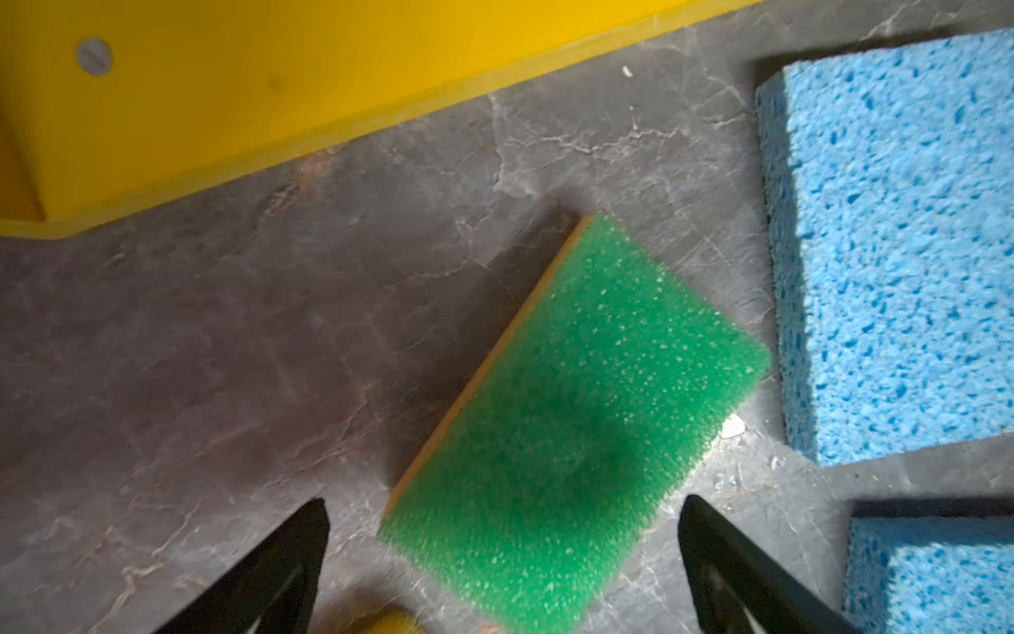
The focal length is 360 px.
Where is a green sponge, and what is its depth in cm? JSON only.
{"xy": [586, 417], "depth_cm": 11.3}
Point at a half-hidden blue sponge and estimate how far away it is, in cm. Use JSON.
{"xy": [889, 128], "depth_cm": 10.8}
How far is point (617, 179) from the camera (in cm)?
12.2
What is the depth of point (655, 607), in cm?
13.7
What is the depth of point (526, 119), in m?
0.119
